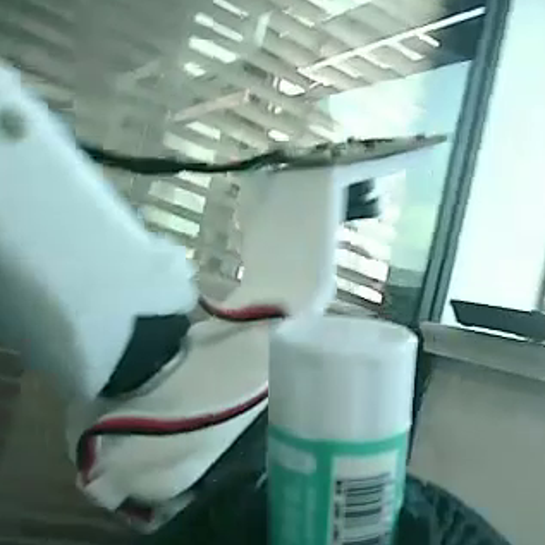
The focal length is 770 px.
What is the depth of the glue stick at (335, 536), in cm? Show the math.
Actual size ≈ 1.9 cm
Edge pixels: (269, 534), (393, 538)
Size in pixels = √((393 - 269)² + (538 - 534)²) = 124 px
Distance = focal length · actual size / size in pixels = 770 · 1.9 / 124 = 11.8 cm
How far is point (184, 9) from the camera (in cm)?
68.6
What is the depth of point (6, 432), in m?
0.65
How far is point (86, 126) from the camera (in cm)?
65.3
